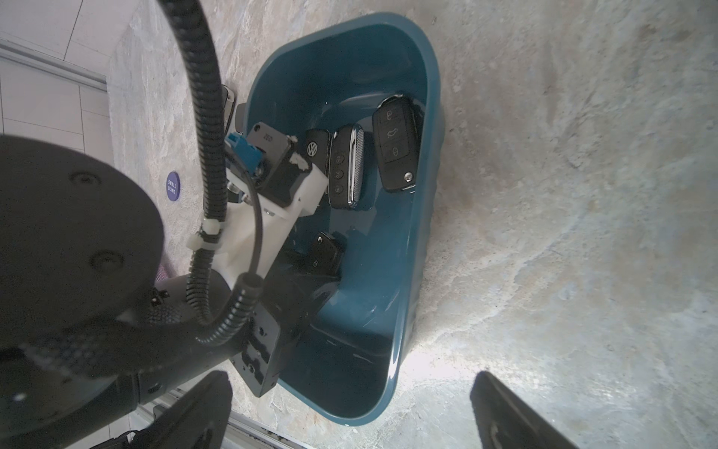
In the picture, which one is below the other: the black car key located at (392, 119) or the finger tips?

the finger tips

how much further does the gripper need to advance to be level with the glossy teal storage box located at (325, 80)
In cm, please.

18.4 centimetres

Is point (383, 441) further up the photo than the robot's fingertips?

no

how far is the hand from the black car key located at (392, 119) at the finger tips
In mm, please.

168 millimetres

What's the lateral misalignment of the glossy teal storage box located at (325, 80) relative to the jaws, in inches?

left by 0.8 inches

